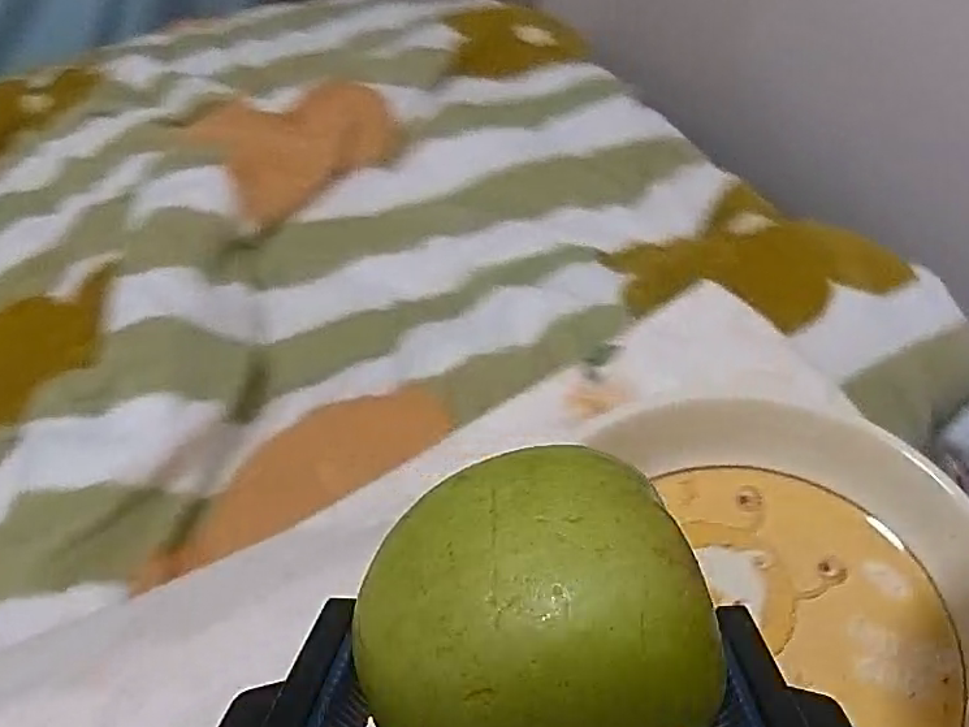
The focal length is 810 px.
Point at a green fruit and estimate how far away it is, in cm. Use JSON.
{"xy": [541, 667], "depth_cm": 8.2}
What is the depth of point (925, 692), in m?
0.25
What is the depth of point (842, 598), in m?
0.28
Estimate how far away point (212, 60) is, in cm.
88.5
